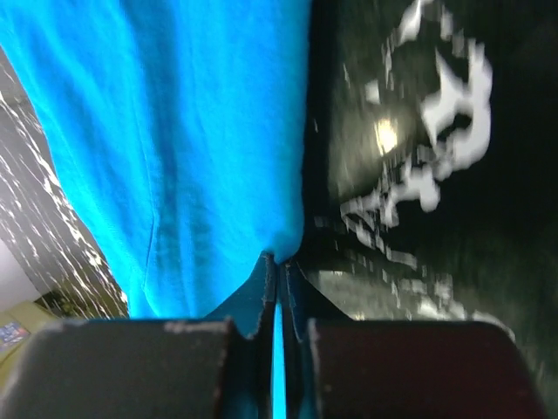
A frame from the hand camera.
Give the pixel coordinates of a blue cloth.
(174, 131)
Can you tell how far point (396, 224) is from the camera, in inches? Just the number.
4.3
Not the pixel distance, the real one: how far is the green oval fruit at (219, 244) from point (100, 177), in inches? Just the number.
green oval fruit not found
